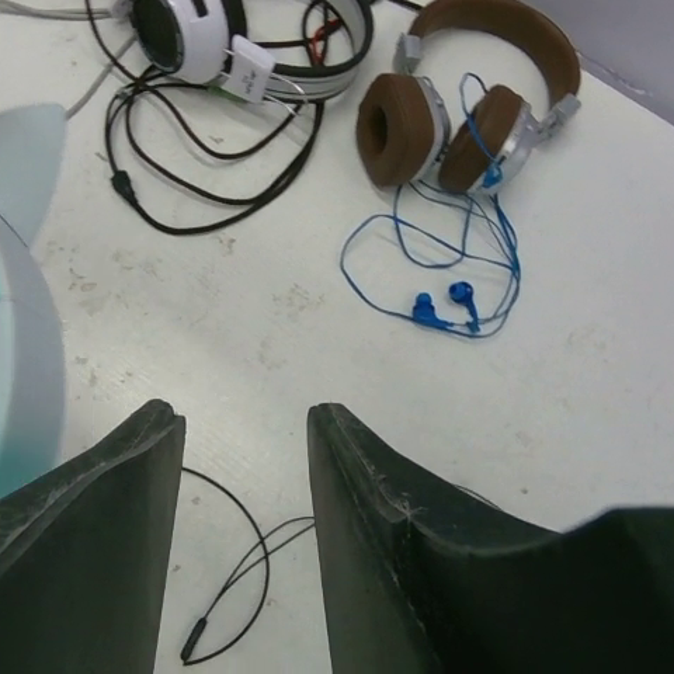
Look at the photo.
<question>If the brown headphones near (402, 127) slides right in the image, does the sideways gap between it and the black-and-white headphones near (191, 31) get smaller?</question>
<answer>no</answer>
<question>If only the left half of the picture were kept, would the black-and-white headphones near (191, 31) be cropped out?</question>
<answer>no</answer>
